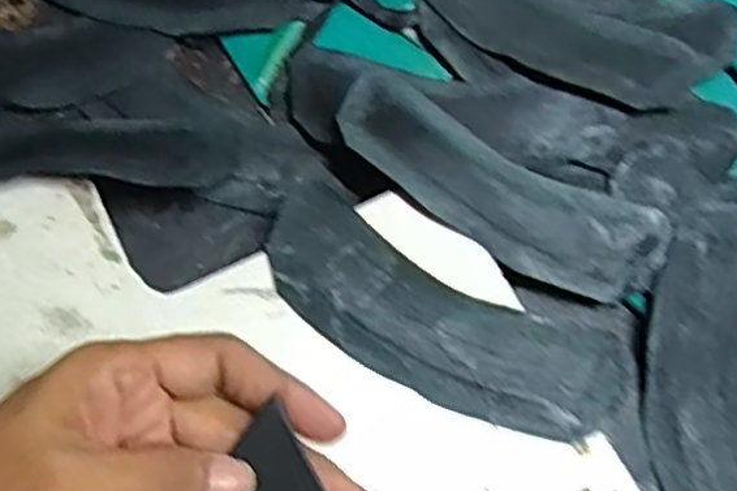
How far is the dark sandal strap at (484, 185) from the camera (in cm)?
33.2
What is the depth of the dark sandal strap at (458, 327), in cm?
30.6
